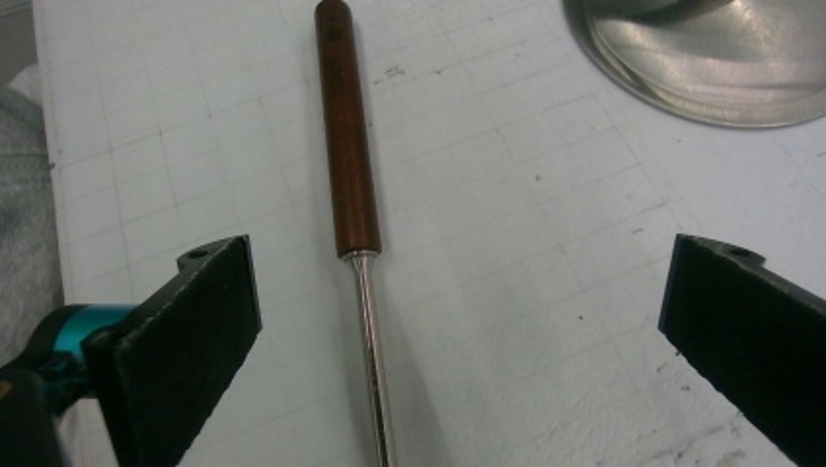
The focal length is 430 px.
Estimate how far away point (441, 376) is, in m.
0.15
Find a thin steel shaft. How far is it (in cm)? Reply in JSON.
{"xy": [359, 259], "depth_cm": 16.4}
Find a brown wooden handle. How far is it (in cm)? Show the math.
Position in the image: (347, 156)
Endpoints: (326, 129), (365, 124)
Span in the image = sqrt((365 - 326)^2 + (129 - 124)^2) = 39 px
Actual span ≈ 1.6 cm
Distance = focal length * actual span / span in the image = 430 * 1.6 / 39 = 17.6 cm
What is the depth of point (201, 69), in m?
0.21
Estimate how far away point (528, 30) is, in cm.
20.5
